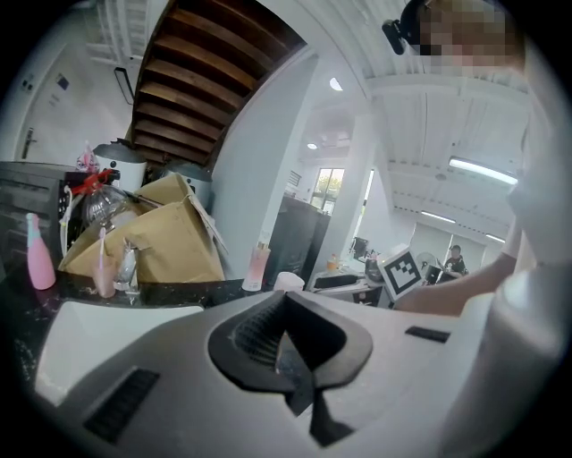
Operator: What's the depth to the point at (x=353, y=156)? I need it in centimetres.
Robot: 136.1 centimetres
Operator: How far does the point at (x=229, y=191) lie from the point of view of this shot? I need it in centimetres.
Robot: 136.4 centimetres
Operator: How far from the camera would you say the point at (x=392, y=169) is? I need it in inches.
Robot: 95.7 inches
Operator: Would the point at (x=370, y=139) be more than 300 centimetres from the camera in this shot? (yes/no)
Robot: no
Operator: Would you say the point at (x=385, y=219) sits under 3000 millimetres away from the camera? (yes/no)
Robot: no
